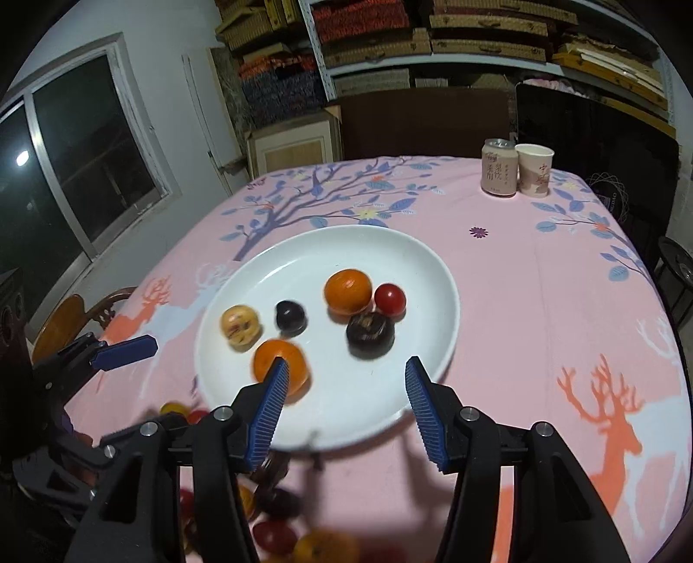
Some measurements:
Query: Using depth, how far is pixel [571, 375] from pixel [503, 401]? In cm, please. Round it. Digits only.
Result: 7
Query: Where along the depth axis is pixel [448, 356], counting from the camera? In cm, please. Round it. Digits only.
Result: 18
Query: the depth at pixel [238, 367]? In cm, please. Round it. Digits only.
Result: 24
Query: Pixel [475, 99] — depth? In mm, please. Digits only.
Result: 854
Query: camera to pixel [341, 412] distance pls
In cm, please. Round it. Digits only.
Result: 19
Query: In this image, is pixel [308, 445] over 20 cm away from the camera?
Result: No.
